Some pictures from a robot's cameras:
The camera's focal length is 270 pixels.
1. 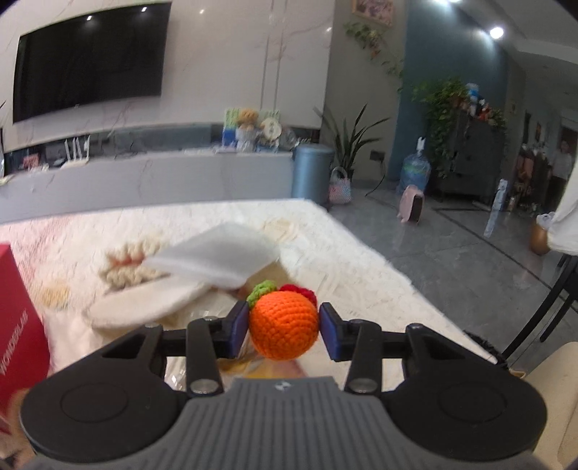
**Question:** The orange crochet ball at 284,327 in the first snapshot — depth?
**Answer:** The orange crochet ball at 284,327 in the first snapshot sits about 0.10 meters away.

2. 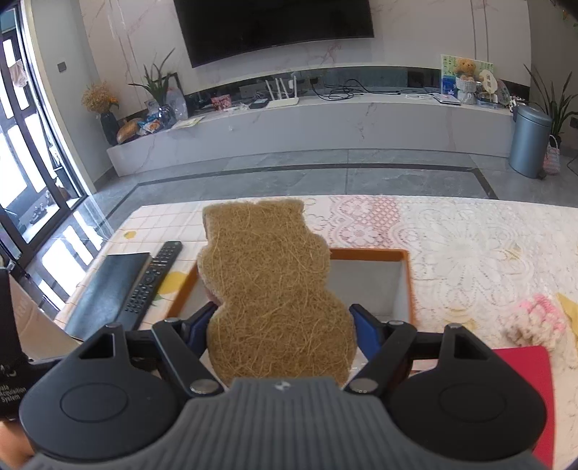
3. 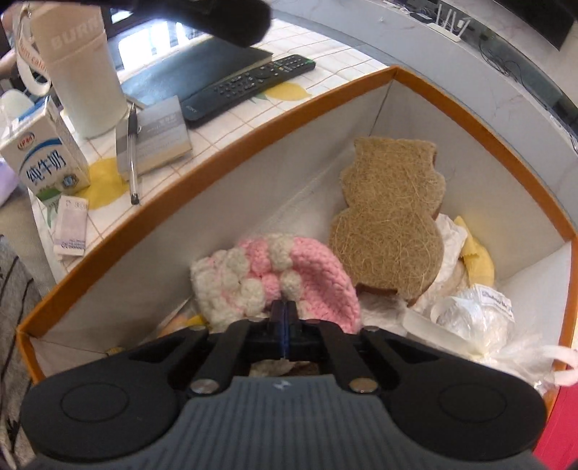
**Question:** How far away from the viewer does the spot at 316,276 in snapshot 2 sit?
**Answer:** I'd estimate 0.10 meters.

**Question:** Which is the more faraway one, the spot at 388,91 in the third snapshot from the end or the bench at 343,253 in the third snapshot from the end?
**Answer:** It's the spot at 388,91 in the third snapshot from the end.

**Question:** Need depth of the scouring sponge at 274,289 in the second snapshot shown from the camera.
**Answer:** It's 0.10 meters away.

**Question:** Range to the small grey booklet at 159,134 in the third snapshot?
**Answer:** The camera is 0.22 meters from the small grey booklet at 159,134 in the third snapshot.

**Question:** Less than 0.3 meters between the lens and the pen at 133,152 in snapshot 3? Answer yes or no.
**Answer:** yes

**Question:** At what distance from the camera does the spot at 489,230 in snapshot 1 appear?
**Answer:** Estimated at 1.79 meters.

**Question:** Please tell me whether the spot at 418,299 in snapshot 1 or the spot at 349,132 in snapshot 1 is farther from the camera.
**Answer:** I'd go with the spot at 349,132 in snapshot 1.

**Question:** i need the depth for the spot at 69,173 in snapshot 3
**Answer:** I'd estimate 0.19 meters.

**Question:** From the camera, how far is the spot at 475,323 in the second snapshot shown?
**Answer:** I'd say 0.26 meters.

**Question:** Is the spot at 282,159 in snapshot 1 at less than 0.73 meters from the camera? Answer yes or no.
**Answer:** no

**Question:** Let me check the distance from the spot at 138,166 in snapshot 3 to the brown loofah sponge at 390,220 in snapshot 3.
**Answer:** The distance is about 0.22 meters.

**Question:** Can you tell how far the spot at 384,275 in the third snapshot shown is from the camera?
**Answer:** 0.14 meters from the camera.

